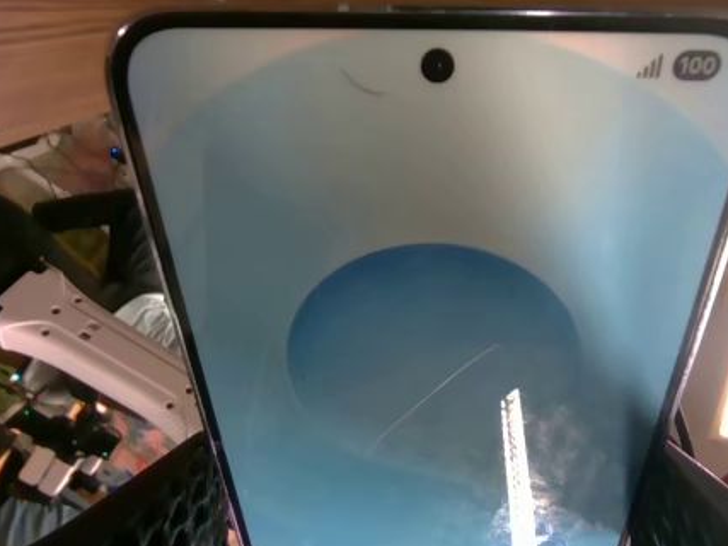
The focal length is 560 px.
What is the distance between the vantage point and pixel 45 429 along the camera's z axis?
1.57 metres

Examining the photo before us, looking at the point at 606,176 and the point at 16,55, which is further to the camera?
the point at 16,55

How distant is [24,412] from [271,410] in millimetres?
1765

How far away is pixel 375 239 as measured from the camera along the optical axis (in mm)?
68

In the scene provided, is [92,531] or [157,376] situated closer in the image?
[92,531]

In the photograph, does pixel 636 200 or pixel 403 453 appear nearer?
pixel 636 200

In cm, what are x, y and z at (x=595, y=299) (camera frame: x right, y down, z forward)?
(3.0, 0.3, 6.7)

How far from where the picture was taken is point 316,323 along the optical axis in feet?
0.25

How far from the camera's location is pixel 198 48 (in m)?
0.06

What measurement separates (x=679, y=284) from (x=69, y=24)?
0.67 meters

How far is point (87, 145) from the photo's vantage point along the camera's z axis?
2.21 metres

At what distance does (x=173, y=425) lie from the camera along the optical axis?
46.0cm

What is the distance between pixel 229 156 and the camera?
0.213ft

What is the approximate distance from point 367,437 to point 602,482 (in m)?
0.04

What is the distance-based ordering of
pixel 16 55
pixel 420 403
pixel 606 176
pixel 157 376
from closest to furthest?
pixel 606 176 < pixel 420 403 < pixel 157 376 < pixel 16 55

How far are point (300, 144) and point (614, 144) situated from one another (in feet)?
0.11

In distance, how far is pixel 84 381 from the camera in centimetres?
46.1

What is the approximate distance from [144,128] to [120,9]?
0.69 m

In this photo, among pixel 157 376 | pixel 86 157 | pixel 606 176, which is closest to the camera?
pixel 606 176

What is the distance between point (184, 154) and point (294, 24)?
2.0 centimetres

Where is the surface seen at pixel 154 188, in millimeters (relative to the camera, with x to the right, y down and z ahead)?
(-24, -10, 68)

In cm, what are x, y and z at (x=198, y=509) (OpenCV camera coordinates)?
(-2.4, 3.5, 8.5)

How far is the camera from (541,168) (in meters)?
0.06
